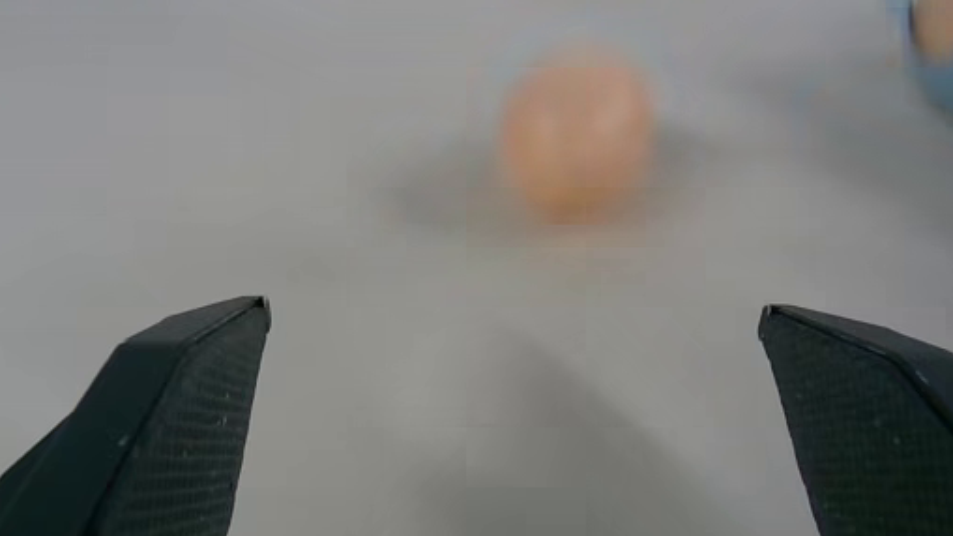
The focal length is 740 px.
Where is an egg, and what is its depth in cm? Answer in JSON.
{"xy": [575, 135], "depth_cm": 18.2}
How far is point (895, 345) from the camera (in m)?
0.076
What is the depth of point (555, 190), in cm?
18.7
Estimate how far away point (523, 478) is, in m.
0.131
